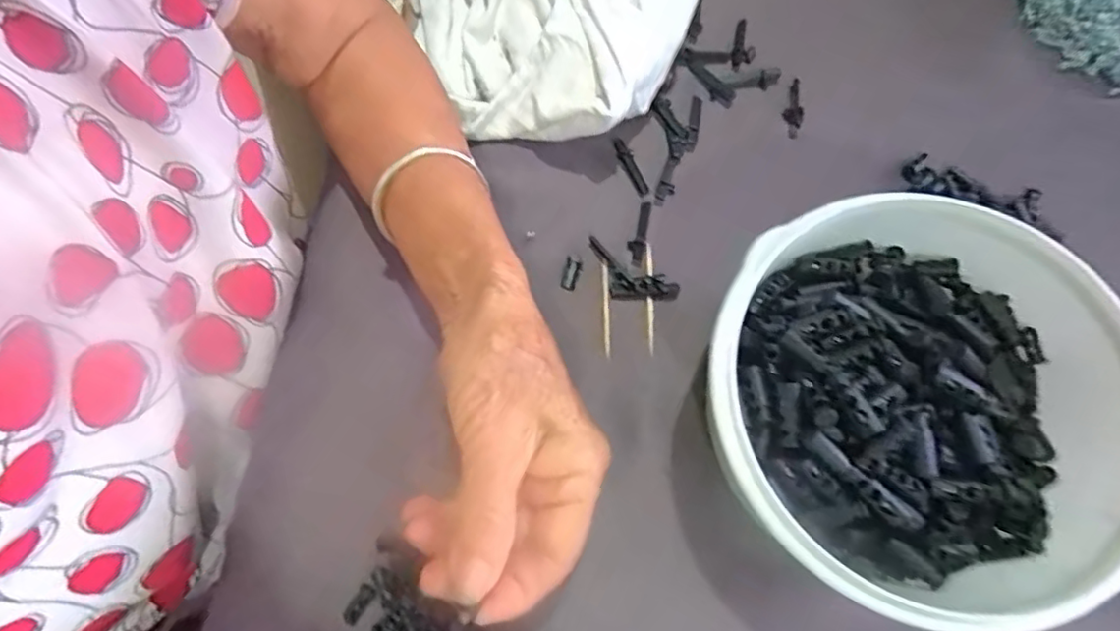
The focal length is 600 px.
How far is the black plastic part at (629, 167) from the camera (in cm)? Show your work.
Endpoints: (614, 138), (646, 197)
True size ≈ 3.8 cm
Size in pixels = √((646 − 614)² + (197 − 138)²) = 67 px
Depth = focal length × true size ÷ size in pixels = 600 × 3.8 ÷ 67 = 34.0 cm
